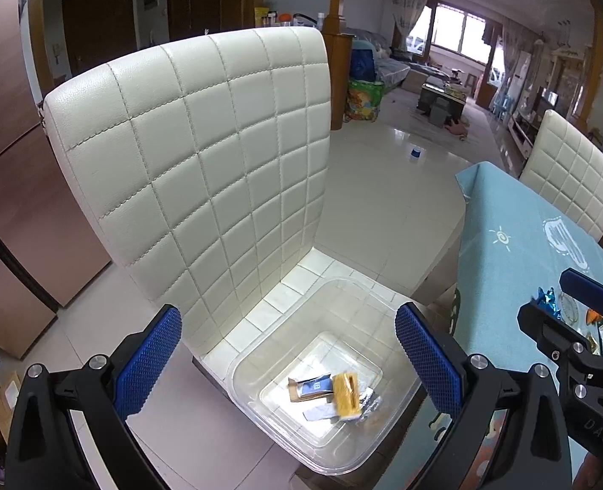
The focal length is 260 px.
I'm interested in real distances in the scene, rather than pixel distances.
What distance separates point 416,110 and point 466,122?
76.2 cm

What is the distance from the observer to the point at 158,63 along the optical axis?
171 mm

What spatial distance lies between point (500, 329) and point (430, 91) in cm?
325.9

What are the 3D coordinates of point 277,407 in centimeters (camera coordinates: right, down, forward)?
(-3.9, 29.5, 40.7)

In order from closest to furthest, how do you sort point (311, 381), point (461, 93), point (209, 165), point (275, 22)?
point (209, 165)
point (311, 381)
point (275, 22)
point (461, 93)

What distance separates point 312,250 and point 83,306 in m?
1.13

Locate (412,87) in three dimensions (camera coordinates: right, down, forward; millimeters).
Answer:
(1885, -2581, 3497)

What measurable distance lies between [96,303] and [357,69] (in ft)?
9.11

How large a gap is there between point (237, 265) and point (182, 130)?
237 millimetres

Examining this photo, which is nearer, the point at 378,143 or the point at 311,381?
the point at 311,381

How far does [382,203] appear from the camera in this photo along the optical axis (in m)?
1.54

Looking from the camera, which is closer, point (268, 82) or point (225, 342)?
point (268, 82)

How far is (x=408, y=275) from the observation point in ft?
3.96

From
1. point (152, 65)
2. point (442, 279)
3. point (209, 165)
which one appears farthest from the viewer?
point (442, 279)

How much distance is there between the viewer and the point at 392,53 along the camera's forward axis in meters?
4.10

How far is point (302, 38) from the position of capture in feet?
0.93

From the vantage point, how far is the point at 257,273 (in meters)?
0.48

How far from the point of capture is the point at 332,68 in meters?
1.73

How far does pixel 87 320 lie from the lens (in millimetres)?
872

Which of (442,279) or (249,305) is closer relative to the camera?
(249,305)

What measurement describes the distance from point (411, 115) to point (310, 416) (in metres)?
3.23

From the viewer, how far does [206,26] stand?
6.245ft

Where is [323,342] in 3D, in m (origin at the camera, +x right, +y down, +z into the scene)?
(0.046, 0.200, 0.511)
